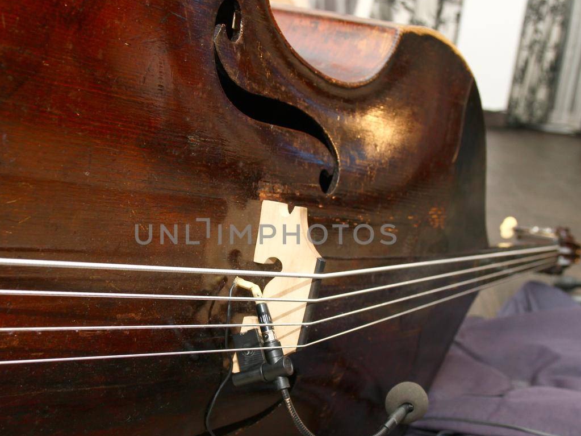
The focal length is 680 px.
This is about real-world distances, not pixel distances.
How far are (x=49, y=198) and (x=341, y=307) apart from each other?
0.36 m

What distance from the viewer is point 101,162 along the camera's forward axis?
528mm

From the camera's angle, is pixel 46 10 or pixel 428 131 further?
pixel 428 131

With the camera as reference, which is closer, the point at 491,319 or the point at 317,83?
the point at 317,83

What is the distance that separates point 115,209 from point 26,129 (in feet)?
0.31

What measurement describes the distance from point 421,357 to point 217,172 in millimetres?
485

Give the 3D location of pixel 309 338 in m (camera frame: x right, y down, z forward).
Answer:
(0.02, 0.13, 0.71)

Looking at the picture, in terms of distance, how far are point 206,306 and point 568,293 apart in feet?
4.14

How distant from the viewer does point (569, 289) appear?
5.31 ft

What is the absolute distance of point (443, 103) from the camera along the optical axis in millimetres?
894

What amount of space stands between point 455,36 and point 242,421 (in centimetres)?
294

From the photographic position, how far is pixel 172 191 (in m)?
0.58

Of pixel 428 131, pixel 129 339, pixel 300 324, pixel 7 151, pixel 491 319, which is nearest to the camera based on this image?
pixel 7 151

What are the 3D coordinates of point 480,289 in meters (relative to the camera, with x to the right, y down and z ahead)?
(0.30, 0.11, 1.07)

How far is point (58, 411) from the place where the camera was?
20.9 inches

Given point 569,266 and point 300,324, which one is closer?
point 300,324

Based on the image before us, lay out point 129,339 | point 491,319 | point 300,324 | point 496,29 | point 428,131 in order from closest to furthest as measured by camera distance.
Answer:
point 129,339 → point 300,324 → point 428,131 → point 491,319 → point 496,29

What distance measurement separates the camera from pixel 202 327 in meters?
0.62

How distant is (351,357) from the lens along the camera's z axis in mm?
793

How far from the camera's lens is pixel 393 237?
0.83 metres

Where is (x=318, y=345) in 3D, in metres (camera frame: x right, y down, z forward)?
(0.03, 0.14, 0.73)

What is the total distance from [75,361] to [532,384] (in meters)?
0.87

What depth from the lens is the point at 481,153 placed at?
3.32 feet
